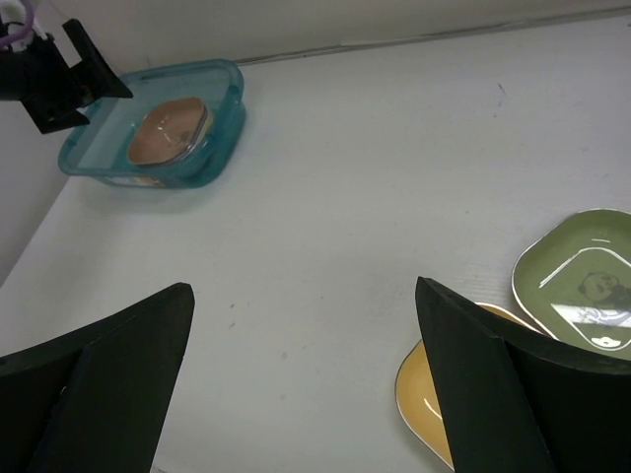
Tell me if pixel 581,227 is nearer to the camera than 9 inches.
no
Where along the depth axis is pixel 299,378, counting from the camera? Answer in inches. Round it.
17 inches
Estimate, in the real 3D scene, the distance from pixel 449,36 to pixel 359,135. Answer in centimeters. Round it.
23 centimeters
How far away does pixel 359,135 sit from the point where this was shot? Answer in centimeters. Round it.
59 centimeters
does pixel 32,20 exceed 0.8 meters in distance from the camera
no
